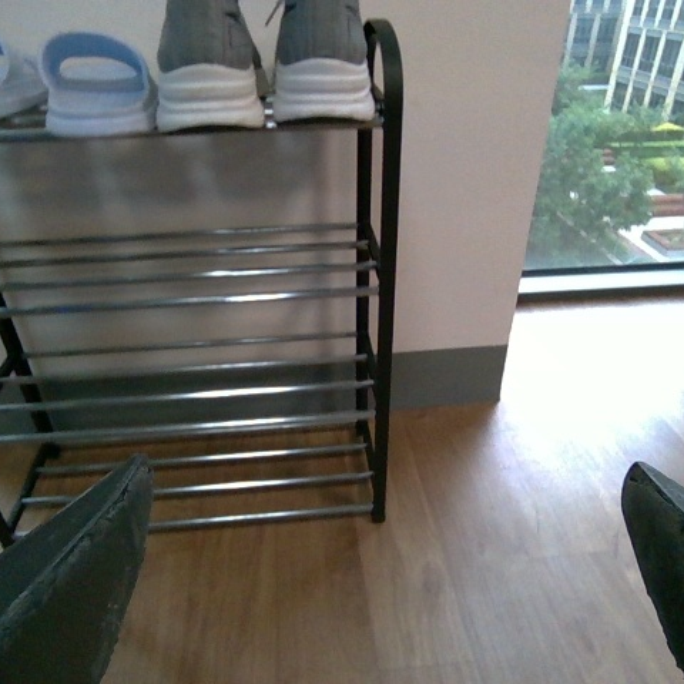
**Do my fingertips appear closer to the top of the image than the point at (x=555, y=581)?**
Yep.

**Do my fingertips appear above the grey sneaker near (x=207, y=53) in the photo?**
Nope.

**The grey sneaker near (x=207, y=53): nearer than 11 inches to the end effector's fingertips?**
Nope.

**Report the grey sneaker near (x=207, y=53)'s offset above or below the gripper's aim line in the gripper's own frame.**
Up: 2.0 inches.

